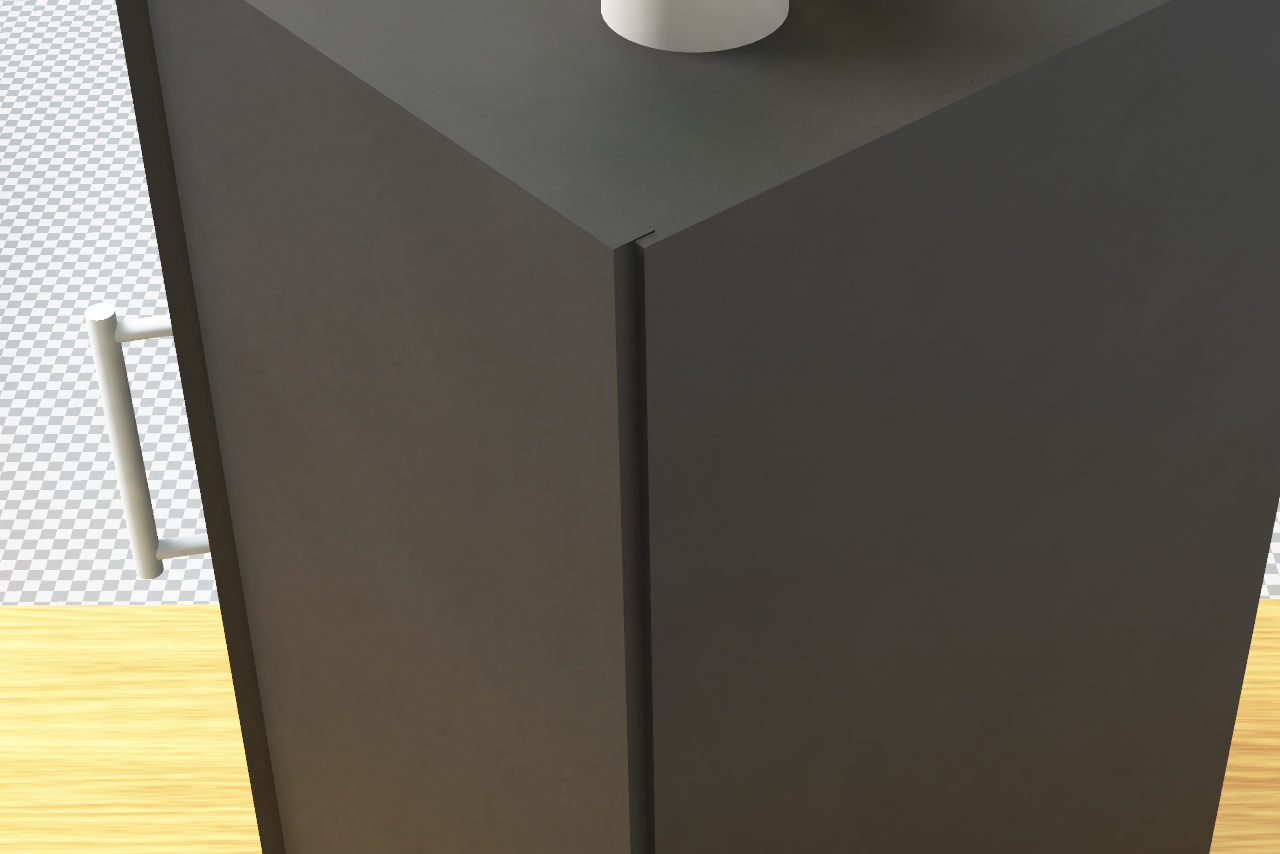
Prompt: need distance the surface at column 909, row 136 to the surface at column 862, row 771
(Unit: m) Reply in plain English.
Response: A straight line from the surface at column 909, row 136 to the surface at column 862, row 771 would be 0.218 m long.

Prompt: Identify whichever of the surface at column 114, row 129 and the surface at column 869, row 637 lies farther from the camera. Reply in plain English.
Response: Between the surface at column 114, row 129 and the surface at column 869, row 637, the one lying at greater depth is the surface at column 114, row 129.

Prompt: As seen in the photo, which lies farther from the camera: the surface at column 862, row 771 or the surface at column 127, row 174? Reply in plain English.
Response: Comparing how far the surface at column 862, row 771 and the surface at column 127, row 174 are from the camera, the farther is the surface at column 127, row 174.

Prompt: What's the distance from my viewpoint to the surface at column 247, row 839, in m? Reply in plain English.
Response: In this image, the depth of the surface at column 247, row 839 is roughly 1.088 m.

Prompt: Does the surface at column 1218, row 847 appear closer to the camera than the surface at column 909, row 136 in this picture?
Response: no

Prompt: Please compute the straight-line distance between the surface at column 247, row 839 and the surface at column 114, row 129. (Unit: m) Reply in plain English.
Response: The distance of the surface at column 247, row 839 from the surface at column 114, row 129 is about 2.070 m.

